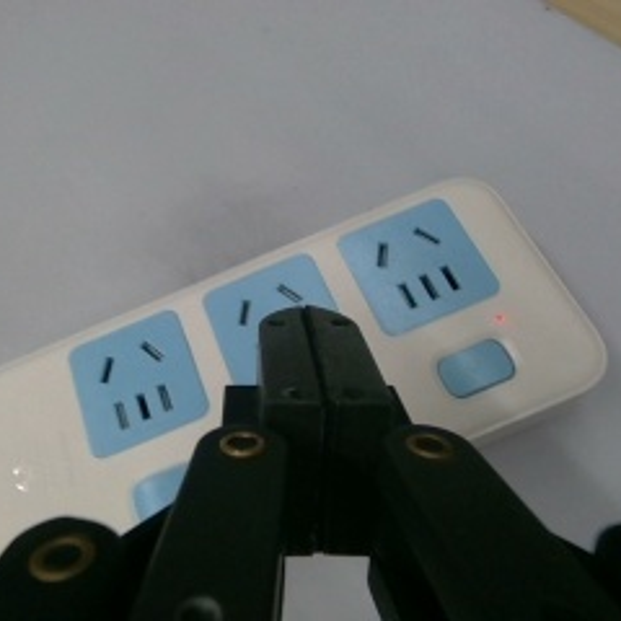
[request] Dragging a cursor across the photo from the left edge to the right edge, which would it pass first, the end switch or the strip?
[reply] The strip.
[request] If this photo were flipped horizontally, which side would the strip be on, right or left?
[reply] Right.
